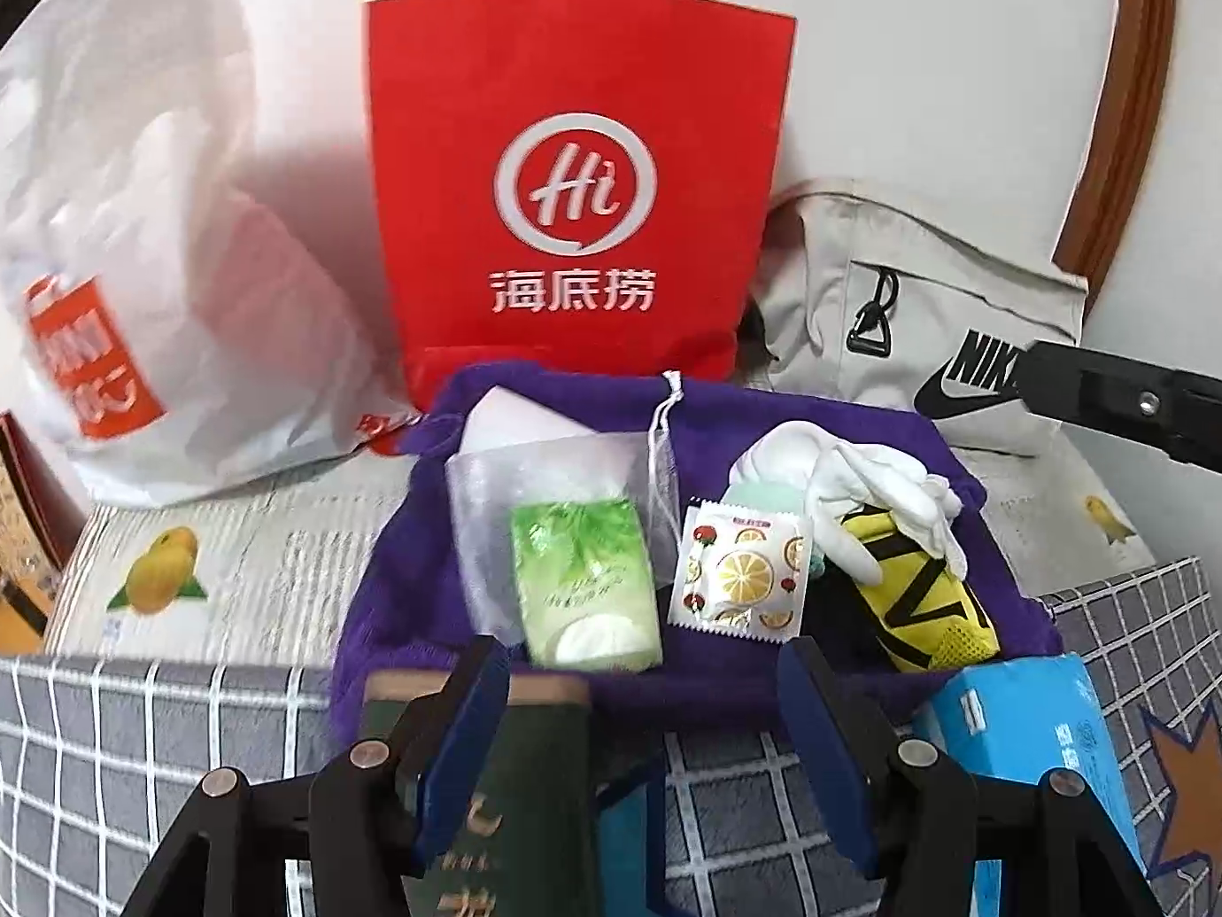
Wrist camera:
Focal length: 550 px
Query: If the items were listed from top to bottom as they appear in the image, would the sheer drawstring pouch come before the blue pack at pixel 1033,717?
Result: Yes.
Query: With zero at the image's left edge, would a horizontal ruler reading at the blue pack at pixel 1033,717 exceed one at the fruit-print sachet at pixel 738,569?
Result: Yes.
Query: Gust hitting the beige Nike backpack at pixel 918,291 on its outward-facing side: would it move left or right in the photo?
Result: Left.
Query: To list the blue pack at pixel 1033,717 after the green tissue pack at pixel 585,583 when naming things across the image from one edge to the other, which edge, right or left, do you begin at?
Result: Left.
